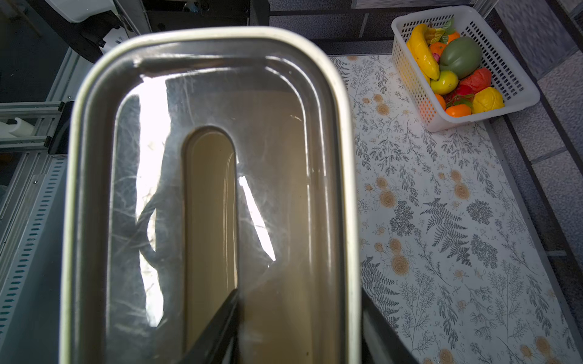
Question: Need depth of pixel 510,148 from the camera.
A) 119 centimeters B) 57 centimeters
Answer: B) 57 centimeters

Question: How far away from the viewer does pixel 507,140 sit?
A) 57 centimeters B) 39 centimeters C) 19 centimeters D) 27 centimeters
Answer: A) 57 centimeters

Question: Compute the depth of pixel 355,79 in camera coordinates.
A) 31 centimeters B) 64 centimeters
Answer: B) 64 centimeters

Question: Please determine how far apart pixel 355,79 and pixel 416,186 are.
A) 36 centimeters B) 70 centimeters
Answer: A) 36 centimeters

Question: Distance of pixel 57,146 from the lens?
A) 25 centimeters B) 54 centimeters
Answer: B) 54 centimeters

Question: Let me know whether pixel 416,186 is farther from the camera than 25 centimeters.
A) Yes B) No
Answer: A) Yes

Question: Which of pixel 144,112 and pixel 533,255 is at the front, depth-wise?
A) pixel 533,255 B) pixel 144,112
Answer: B) pixel 144,112

